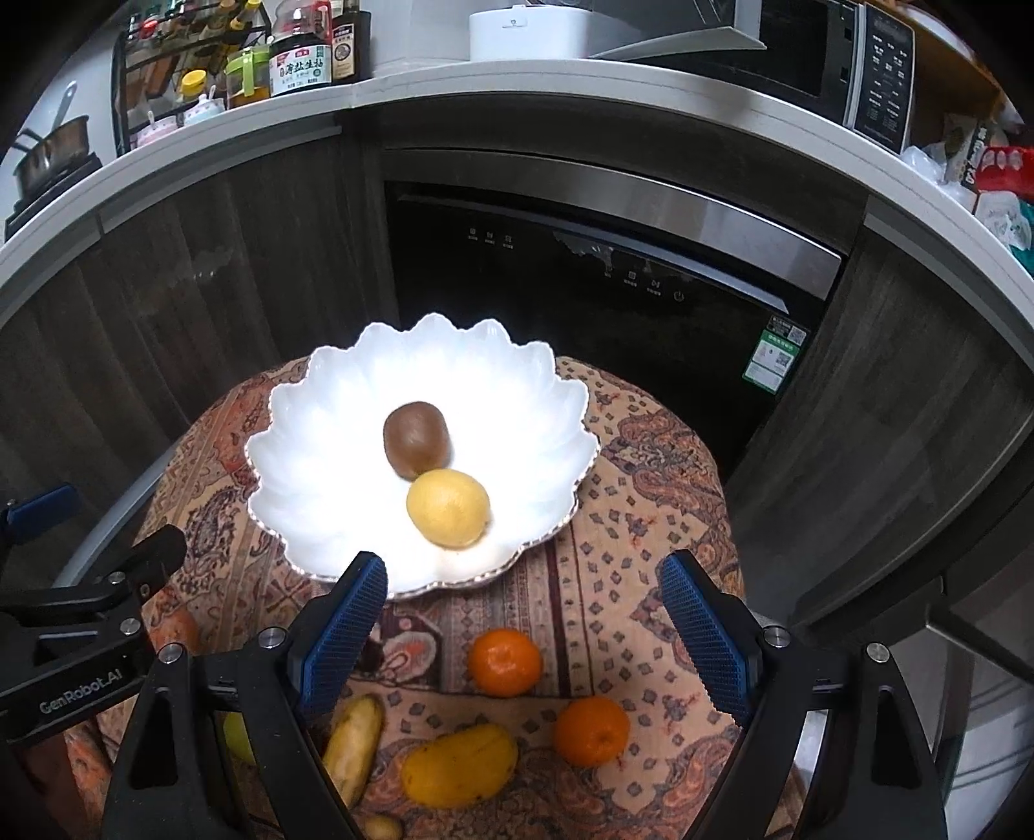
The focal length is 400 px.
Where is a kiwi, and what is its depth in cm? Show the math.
Pixel: (415, 440)
Edge pixels: (384, 450), (448, 429)
Size in pixels = sqrt((448 - 384)^2 + (450 - 429)^2) = 67 px
Physical size: about 5.6 cm
Distance = focal length * physical size / size in pixels = 400 * 5.6 / 67 = 33.4 cm
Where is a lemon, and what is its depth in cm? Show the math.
Pixel: (448, 508)
Edge pixels: (407, 493), (489, 523)
Size in pixels = sqrt((489 - 407)^2 + (523 - 493)^2) = 87 px
Physical size: about 6.3 cm
Distance = focal length * physical size / size in pixels = 400 * 6.3 / 87 = 29.0 cm
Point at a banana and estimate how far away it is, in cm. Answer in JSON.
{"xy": [352, 747], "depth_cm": 17.8}
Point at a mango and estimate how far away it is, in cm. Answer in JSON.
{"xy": [459, 765], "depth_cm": 17.2}
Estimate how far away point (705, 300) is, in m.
0.365
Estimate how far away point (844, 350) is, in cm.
29.7
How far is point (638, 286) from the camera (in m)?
0.400
